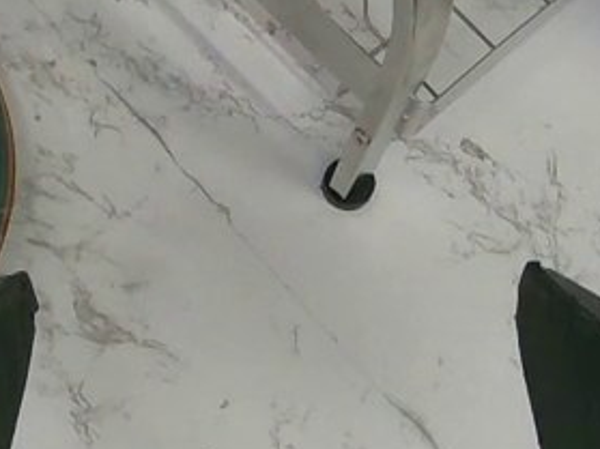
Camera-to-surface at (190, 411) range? Around 13.5in
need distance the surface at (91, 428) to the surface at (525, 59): Around 10.6in
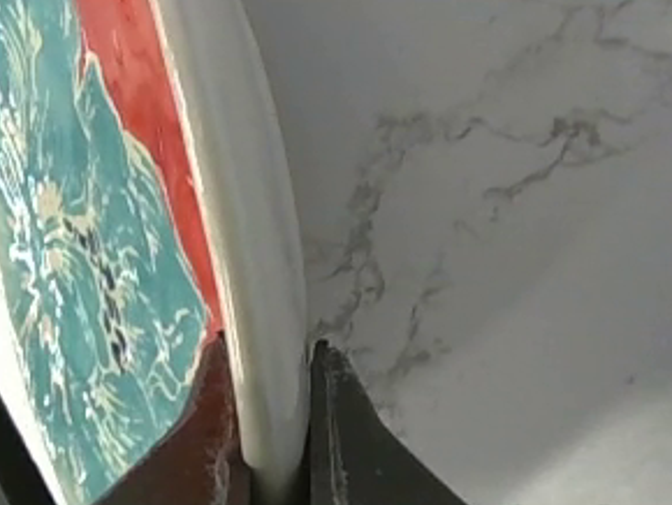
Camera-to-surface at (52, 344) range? Around 9.4in
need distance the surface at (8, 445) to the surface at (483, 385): Around 9.8in
